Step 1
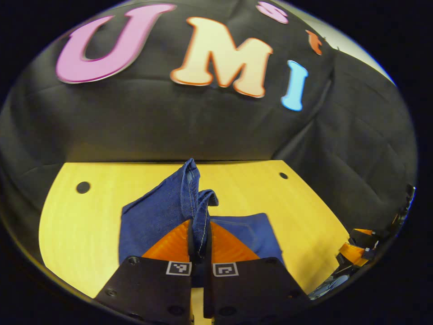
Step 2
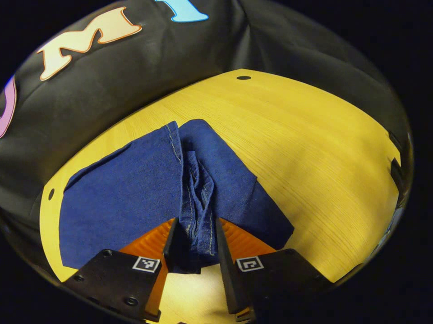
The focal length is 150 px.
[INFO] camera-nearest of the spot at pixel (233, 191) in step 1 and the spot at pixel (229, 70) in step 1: spot at pixel (229, 70) in step 1
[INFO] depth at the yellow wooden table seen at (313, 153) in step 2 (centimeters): 21
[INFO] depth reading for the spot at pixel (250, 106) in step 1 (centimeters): 45
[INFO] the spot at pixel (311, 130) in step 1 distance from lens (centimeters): 66
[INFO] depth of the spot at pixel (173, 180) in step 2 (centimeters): 19
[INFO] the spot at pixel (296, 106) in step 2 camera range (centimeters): 30
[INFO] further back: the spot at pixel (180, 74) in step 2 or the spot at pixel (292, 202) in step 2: spot at pixel (180, 74) in step 2
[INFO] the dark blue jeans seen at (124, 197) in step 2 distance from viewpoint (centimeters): 19
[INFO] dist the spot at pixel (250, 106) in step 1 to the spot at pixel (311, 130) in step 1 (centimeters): 46
